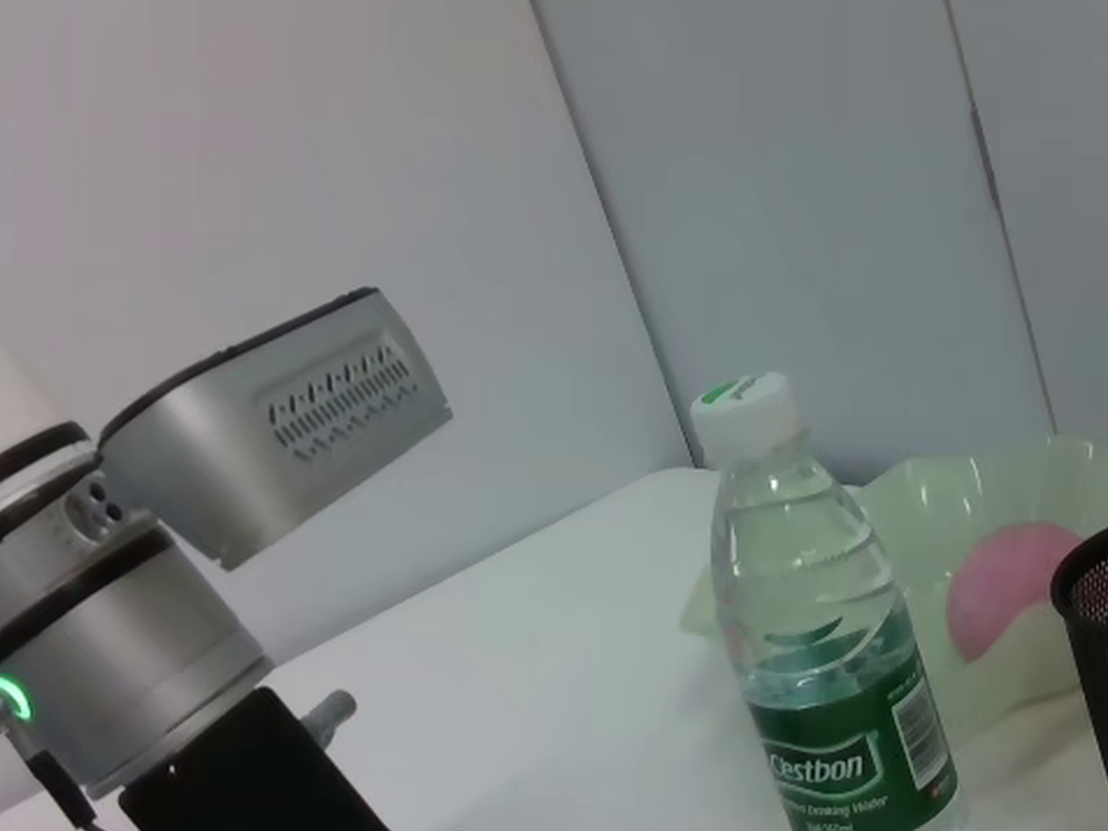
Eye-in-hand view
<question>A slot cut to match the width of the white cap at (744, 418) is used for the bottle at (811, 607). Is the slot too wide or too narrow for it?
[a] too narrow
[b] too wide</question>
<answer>a</answer>
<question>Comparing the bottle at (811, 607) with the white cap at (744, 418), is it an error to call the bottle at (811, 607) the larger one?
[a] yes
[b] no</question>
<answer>b</answer>
